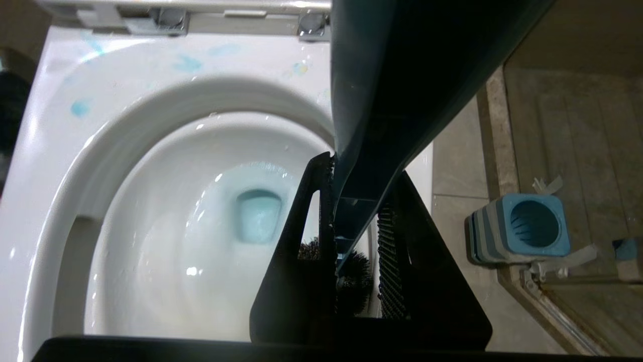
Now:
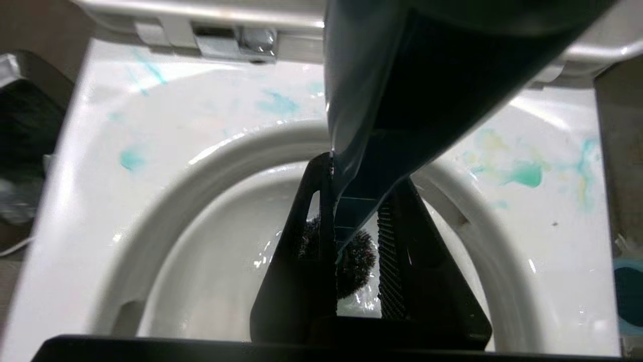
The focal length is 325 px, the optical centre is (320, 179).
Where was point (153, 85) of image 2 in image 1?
[94, 57]
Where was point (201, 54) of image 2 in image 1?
[130, 32]
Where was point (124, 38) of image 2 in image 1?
[73, 24]
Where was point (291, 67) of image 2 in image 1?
[198, 38]
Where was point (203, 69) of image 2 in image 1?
[132, 43]
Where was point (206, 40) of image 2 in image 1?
[131, 21]
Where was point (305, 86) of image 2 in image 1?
[207, 50]
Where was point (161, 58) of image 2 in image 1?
[100, 37]
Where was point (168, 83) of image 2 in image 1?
[105, 54]
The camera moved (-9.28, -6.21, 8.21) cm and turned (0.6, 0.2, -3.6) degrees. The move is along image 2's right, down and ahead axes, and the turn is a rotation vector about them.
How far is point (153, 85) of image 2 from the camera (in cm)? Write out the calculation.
Same point in image 1: (94, 57)
Lens distortion: small
Corrected for the turn = (94, 57) rotated by (-0.6, -0.2, 3.6) degrees = (101, 47)
Disparity in x = 101 - 153 = -52 px
Pixels from centre = 101 - 320 = -219 px
Depth = (focal length × move right - pixels from centre × move ahead) / disparity = (325 × (-9.28) - (-219) × 8.21) / (-52) = (-3016 - (-1797.99)) / (-52) = -1218.01 / (-52) = 23.4 cm
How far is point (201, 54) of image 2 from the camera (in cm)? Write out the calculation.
Same point in image 1: (130, 32)
Lens distortion: small
Corrected for the turn = (130, 32) rotated by (-0.6, -0.2, 3.6) degrees = (139, 24)
Disparity in x = 139 - 201 = -62 px
Pixels from centre = 139 - 320 = -181 px
Depth = (focal length × move right - pixels from centre × move ahead) / disparity = (325 × (-9.28) - (-181) × 8.21) / (-62) = (-3016 - (-1486.01)) / (-62) = -1529.99 / (-62) = 24.7 cm
